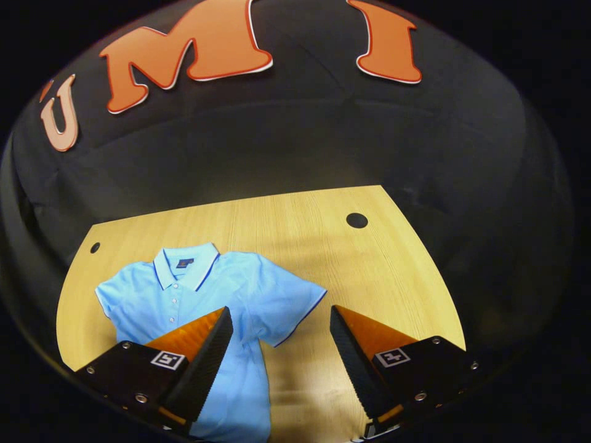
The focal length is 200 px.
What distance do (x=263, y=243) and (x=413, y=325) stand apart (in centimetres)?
36.0

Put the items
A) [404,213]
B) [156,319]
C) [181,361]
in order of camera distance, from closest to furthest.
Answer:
[181,361] < [156,319] < [404,213]

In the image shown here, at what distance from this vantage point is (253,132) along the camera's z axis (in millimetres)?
359

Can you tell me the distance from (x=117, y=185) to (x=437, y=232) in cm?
104.2

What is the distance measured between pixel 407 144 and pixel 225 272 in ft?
1.805

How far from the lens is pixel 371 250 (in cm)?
39.2

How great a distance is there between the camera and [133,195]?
1.383 ft

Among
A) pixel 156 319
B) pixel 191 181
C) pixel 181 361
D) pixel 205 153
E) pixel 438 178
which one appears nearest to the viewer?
pixel 181 361

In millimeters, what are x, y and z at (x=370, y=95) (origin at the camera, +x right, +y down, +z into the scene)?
(162, -291, 304)

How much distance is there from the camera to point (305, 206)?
0.503 m

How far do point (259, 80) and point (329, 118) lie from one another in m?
0.166

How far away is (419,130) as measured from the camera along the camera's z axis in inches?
14.79

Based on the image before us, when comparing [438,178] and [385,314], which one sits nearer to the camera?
[385,314]

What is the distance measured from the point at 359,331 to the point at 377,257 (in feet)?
1.004

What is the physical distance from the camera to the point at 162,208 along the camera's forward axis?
0.495 metres

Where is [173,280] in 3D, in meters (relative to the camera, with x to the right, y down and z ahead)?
(-0.247, 0.137, 0.333)

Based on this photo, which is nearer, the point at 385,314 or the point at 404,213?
the point at 385,314

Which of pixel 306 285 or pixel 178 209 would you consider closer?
pixel 306 285

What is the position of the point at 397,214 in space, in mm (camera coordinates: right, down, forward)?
(269, -22, 470)

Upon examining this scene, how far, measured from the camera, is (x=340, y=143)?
0.412m

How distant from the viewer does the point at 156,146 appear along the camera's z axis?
0.325 m

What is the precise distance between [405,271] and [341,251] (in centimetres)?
14.6

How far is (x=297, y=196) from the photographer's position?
0.535 meters
